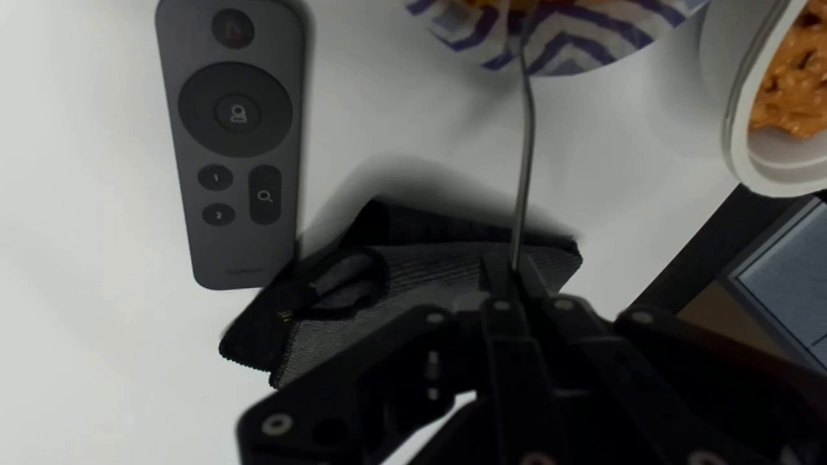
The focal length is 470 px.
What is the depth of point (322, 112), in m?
0.191
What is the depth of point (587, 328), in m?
0.117
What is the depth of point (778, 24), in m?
0.151
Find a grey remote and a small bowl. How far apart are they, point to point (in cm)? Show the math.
Grey remote: pixel (230, 41), depth ~ 15.8 cm
Small bowl: pixel (776, 163), depth ~ 20.8 cm
Offset in the image plane ~ 22.2 cm
Depth offset = 20.8 - 15.8 = 5.0 cm
Straight-line distance = sqrt(offset in the image plane**2 + depth offset**2) = sqrt(22.2**2 + 5.0**2) = 22.8 cm
